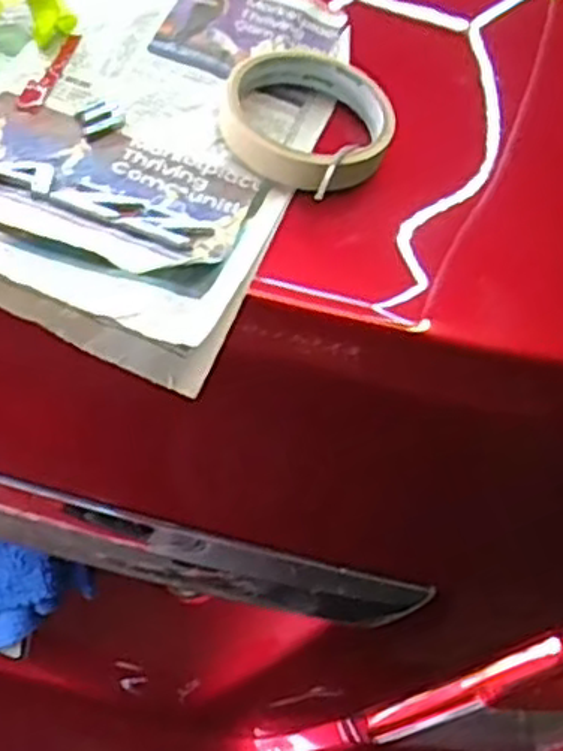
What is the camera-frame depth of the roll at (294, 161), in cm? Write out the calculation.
Opposite edges: (218, 124), (396, 124)
Real size across the line of sight ≈ 9.4 cm
Size in the image = 396 - 218 = 178 px
Focal length ≈ 890 px
Depth = focal length · real size / size in the image = 890 · 9.4 / 178 = 47.0 cm
